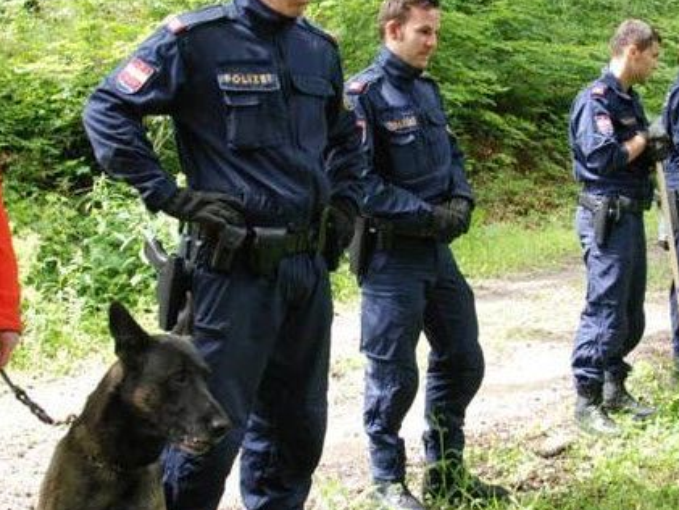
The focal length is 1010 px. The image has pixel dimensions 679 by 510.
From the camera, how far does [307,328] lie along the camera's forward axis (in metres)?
3.58

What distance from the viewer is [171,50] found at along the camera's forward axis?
334cm

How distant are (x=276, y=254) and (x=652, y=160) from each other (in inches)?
130

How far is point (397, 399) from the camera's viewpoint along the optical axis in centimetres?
465

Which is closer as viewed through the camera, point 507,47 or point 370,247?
point 370,247

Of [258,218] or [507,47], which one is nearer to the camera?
[258,218]

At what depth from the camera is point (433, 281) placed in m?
4.68

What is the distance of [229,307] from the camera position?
3343mm

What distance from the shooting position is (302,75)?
3.53 metres

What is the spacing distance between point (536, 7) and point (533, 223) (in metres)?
3.12

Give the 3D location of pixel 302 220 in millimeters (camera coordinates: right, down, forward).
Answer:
(-127, -120, 3472)

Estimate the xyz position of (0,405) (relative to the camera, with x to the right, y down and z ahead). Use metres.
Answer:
(-2.25, 1.00, 6.82)

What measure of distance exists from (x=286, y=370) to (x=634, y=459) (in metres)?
2.47

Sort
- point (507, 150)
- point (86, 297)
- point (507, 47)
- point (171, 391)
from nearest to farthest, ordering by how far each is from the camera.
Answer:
point (171, 391) → point (86, 297) → point (507, 47) → point (507, 150)

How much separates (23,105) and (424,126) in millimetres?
8100

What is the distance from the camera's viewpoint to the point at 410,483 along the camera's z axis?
511 cm

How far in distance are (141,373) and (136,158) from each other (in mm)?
724

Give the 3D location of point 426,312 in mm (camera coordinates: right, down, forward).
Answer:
(422, 276, 4850)

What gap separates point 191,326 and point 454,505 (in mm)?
1968

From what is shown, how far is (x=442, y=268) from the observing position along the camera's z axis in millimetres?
4748

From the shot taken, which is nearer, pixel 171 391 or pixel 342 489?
pixel 171 391

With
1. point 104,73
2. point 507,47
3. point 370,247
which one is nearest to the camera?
point 370,247

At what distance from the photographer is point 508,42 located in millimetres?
14241
